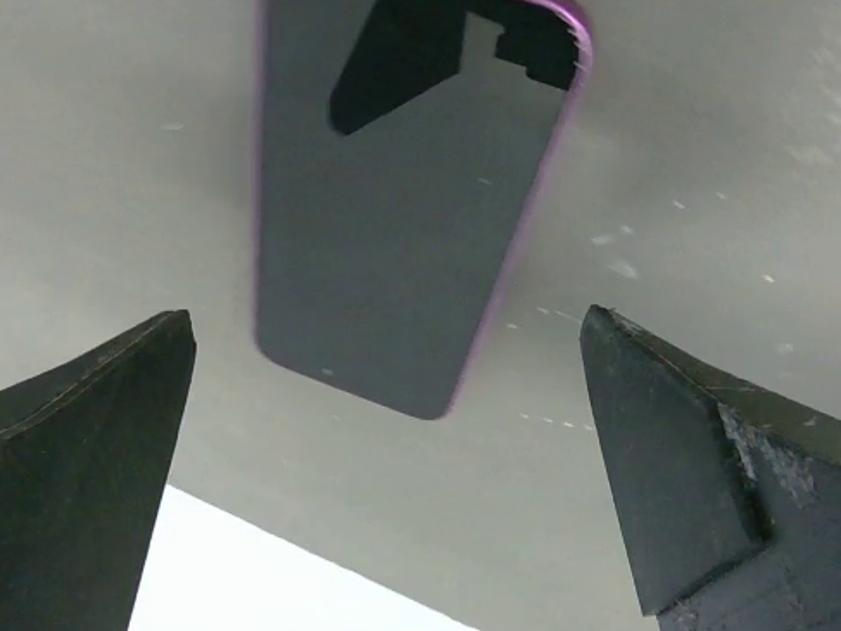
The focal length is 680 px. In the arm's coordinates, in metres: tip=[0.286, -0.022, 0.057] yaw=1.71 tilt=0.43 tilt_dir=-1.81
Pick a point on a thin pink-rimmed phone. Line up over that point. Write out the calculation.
Thin pink-rimmed phone: at (423, 75)
Where the gripper would land: (436, 236)
Offset right in the image ≈ -0.004 m
Offset up in the image ≈ 0.045 m
Image right, in the arm's axes = (cos(yaw), sin(yaw)) = (cos(1.71), sin(1.71)) = (-0.139, 0.990)
Image up, in the arm's axes = (-sin(yaw), cos(yaw)) = (-0.990, -0.139)
Move = offset right × image right + offset up × image up = -0.004 × (-0.139, 0.990) + 0.045 × (-0.990, -0.139) = (-0.044, -0.010) m
Goal = tip + move = (0.286, -0.022) + (-0.044, -0.010) = (0.242, -0.032) m
Length of the move = √((-0.044)² + (-0.010)²) = 0.045 m
Lined up before moving (within 0.02 m)? 0.045 ≥ 0.02, so no
